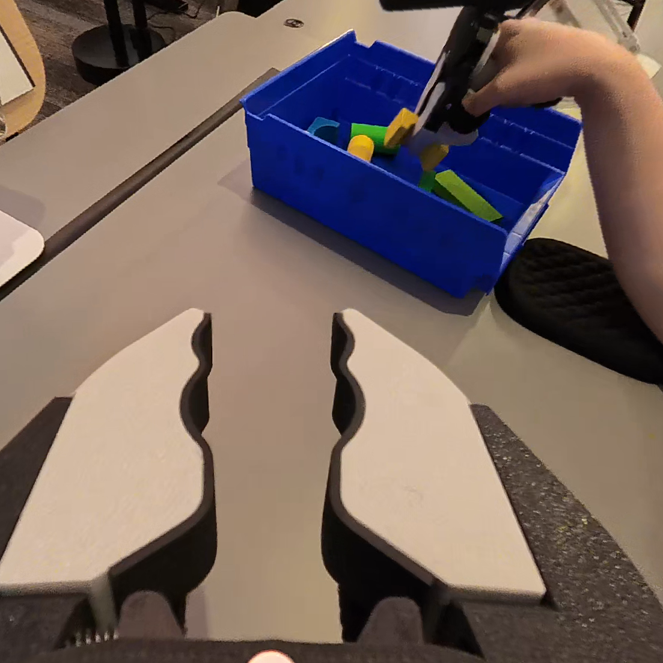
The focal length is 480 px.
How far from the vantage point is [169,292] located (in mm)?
447

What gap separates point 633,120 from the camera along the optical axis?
16.55 inches

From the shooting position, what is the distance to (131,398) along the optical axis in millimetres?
89

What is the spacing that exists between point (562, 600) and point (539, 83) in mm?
458

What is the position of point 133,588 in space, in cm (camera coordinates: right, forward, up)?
(-2.7, 6.1, -3.5)

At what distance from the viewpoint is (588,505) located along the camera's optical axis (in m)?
0.396

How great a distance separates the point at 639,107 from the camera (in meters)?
0.417

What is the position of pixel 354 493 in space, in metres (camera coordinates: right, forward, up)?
(0.003, 0.075, -0.026)

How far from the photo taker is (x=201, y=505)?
2.75 inches

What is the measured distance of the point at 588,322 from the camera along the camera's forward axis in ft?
1.589

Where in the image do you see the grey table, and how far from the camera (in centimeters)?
(136, 280), 44.9 centimeters

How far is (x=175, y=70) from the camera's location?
68.0 cm

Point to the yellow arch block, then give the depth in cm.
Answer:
(400,127), 52.7 cm

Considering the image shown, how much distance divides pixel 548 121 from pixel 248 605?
21.45 inches
